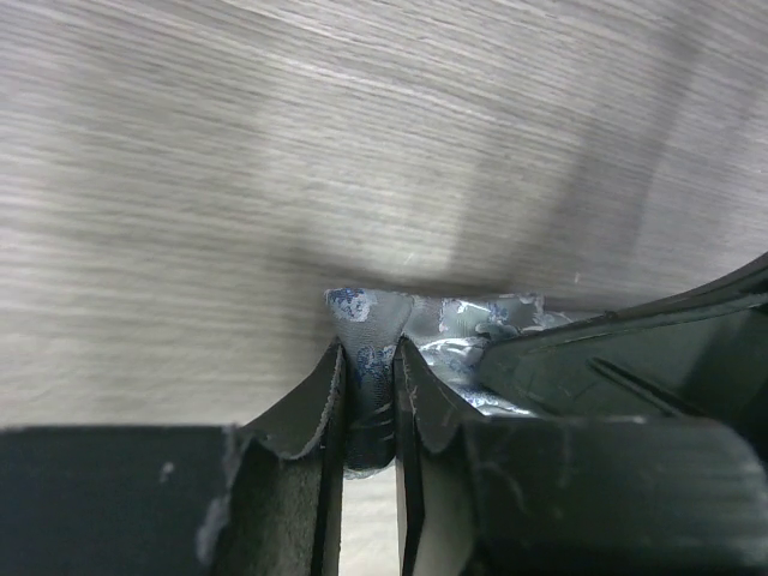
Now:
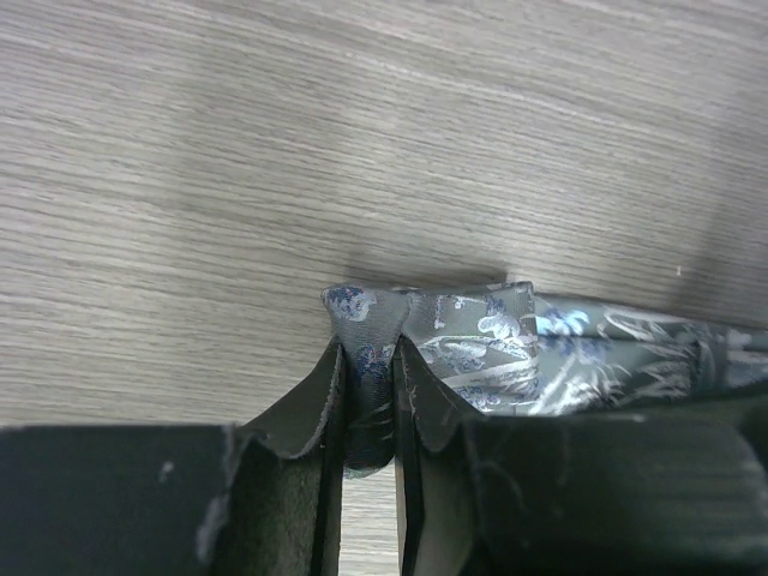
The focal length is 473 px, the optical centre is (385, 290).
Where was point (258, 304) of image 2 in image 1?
[103, 337]
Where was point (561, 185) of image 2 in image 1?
[456, 190]
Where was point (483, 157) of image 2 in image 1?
[370, 159]
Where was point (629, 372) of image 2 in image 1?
hidden
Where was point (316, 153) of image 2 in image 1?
[167, 152]
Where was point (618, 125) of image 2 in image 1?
[514, 126]
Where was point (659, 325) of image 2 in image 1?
hidden
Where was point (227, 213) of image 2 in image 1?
[51, 227]
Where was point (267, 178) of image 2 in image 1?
[103, 183]
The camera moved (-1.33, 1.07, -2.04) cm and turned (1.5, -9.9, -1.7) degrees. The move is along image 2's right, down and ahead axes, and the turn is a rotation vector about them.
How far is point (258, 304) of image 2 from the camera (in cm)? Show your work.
Same point in image 1: (103, 337)
Lens distortion: small
With the camera's turn undone = (103, 337) rotated by (-1.5, 9.9, 1.7) degrees = (202, 339)
Parallax in x = 202 - 258 = -56 px
Pixels from centre = 202 - 385 = -183 px
Depth = (focal length * move right - pixels from centre * move ahead) / parallax = (473 * (-1.33) - (-183) * (-2.04)) / (-56) = (-629.09 - 373.32) / (-56) = -1002.41 / (-56) = 17.9 cm
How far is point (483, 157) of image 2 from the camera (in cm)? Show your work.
Same point in image 1: (370, 159)
Lens distortion: small
With the camera's turn undone = (370, 159) rotated by (-1.5, 9.9, 1.7) degrees = (456, 172)
Parallax in x = 456 - 483 = -27 px
Pixels from centre = 456 - 385 = 71 px
Depth = (focal length * move right - pixels from centre * move ahead) / parallax = (473 * (-1.33) - 71 * (-2.04)) / (-27) = (-629.09 - (-144.84)) / (-27) = -484.25 / (-27) = 17.9 cm
